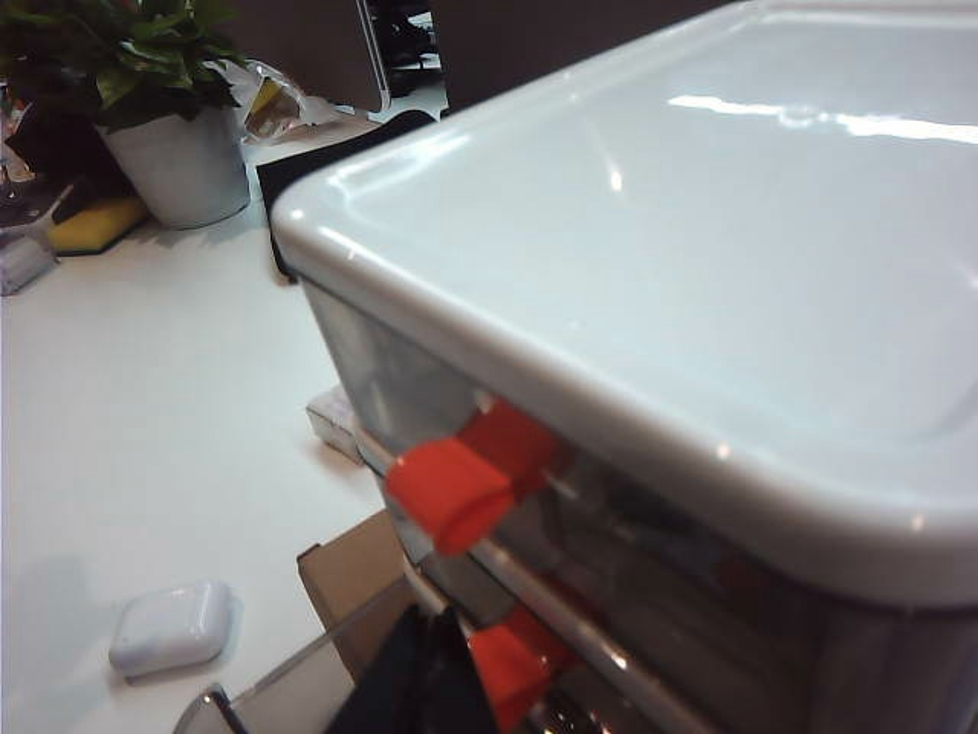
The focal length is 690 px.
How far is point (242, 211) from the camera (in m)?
0.89
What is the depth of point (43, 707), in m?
0.34
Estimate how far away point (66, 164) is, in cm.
93.5
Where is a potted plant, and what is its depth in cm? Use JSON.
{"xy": [155, 92], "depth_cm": 74.3}
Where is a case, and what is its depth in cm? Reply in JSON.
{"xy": [173, 627], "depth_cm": 34.3}
